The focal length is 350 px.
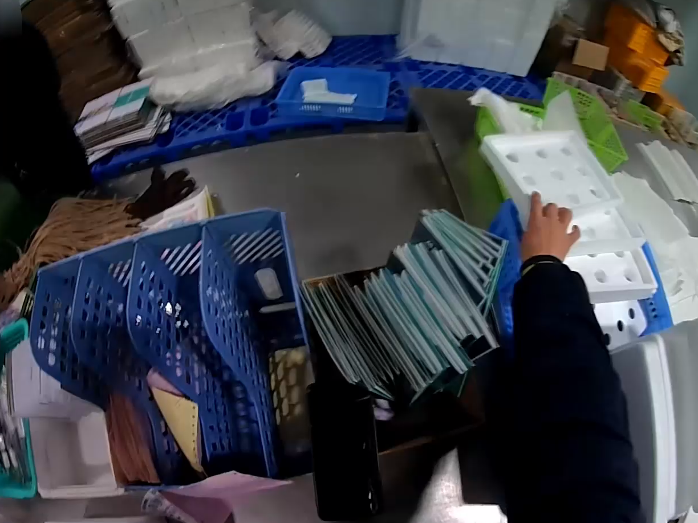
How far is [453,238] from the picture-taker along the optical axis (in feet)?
1.250

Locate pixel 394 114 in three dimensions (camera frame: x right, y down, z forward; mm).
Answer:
(245, -839, 1845)

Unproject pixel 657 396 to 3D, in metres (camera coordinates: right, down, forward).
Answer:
(0.327, 0.127, 0.240)

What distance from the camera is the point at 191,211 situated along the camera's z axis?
0.703 meters

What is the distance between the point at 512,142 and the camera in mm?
585

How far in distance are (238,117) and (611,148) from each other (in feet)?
5.962

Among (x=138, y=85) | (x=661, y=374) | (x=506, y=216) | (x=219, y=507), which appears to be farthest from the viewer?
(x=138, y=85)

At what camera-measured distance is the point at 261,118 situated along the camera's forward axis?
1.843 m

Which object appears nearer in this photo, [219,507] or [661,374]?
[661,374]

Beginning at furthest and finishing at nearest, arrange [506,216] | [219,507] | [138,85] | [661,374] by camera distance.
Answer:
[138,85] → [506,216] → [219,507] → [661,374]

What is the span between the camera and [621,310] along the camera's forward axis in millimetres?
565

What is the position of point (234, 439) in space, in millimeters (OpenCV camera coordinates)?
(-187, 278, 487)

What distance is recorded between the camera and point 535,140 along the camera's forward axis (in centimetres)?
59.4

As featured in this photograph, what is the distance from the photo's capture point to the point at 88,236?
24.80 inches

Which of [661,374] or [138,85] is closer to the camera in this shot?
[661,374]

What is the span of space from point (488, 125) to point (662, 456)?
791 mm

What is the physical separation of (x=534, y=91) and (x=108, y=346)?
2.626m

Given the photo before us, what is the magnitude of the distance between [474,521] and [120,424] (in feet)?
1.859

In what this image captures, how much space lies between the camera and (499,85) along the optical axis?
1966 millimetres

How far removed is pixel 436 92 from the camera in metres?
0.968

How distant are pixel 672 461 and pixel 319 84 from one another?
2.100 meters

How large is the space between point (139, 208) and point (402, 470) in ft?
2.496

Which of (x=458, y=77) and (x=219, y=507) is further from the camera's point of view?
(x=458, y=77)
